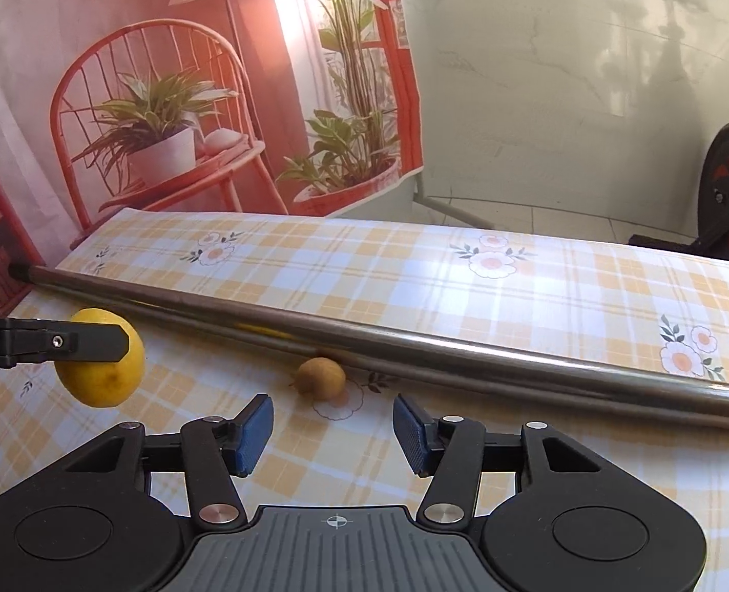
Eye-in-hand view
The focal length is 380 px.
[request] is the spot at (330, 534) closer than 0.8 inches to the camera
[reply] no
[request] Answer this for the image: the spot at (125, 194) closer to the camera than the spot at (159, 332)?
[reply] no
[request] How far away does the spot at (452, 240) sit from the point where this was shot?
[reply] I'd say 13.0 inches.
